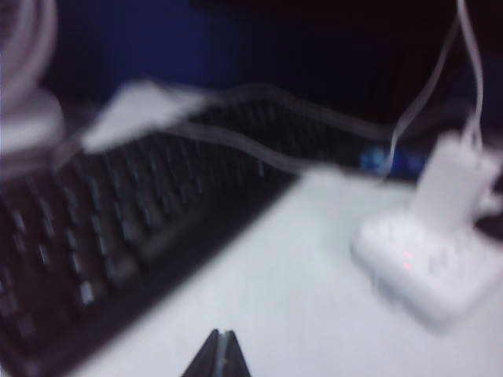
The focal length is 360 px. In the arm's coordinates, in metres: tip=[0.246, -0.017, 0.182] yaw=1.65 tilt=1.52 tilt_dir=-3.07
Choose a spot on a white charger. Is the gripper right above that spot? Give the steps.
White charger: at (454, 188)
Where the gripper would land: below the image
Error right in the image ≈ 0.168 m
Error up in the image ≈ 0.179 m
Image right, in the arm's axes = (cos(yaw), sin(yaw)) = (cos(1.65), sin(1.65)) = (-0.079, 0.997)
Image up, in the arm's axes = (-sin(yaw), cos(yaw)) = (-0.997, -0.079)
Move = error right × image right + error up × image up = 0.168 × (-0.079, 0.997) + 0.179 × (-0.997, -0.079) = (-0.192, 0.153) m
Goal = tip + move = (0.246, -0.017) + (-0.192, 0.153) = (0.054, 0.136) m
Length of the move = √((-0.192)² + 0.153²) = 0.246 m
Lined up (within 0.02 m)? 0.246 ≥ 0.02, so no
